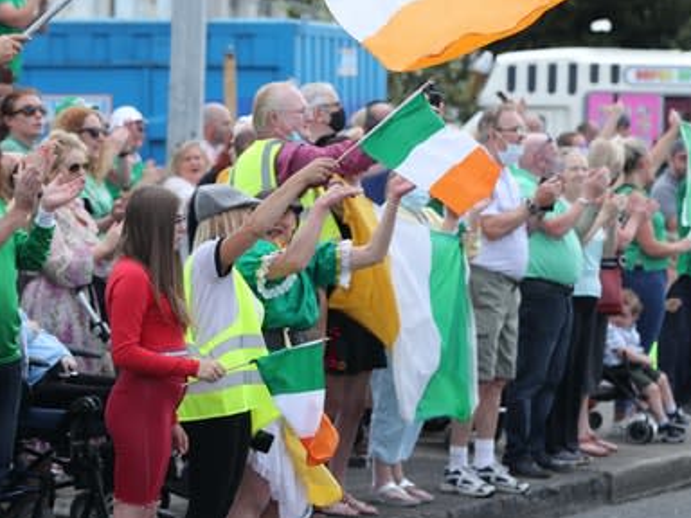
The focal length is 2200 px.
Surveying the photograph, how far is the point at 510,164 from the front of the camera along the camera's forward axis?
12.8 metres

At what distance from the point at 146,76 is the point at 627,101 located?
6757mm

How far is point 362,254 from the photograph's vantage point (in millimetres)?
9946

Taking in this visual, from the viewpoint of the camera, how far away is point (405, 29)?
877 centimetres

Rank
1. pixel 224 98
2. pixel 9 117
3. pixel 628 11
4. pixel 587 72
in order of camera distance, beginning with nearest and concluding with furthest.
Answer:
pixel 9 117, pixel 224 98, pixel 587 72, pixel 628 11

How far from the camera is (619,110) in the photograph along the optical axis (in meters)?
15.5

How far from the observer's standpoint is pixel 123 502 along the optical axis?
7.97 metres

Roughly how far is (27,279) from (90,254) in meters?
0.62

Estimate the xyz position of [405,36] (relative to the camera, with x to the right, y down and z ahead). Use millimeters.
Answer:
(240, -883, 8734)

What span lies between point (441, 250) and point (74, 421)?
2.69 metres

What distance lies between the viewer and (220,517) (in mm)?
8315

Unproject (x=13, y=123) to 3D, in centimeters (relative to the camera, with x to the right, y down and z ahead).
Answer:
(-166, -68, 1100)

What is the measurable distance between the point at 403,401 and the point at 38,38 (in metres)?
10.9

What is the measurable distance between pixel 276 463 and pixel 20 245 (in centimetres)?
144

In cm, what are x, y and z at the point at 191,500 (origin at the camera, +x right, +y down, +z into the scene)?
(-58, 91, 827)

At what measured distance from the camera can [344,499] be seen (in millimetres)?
11107

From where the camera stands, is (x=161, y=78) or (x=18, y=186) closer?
(x=18, y=186)

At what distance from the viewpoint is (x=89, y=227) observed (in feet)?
35.6

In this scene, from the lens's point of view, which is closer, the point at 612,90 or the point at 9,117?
the point at 9,117

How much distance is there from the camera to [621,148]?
573 inches

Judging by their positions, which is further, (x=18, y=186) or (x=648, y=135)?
(x=648, y=135)

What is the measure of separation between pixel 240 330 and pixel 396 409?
3214 mm

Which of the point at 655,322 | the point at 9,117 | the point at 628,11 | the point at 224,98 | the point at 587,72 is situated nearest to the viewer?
the point at 9,117
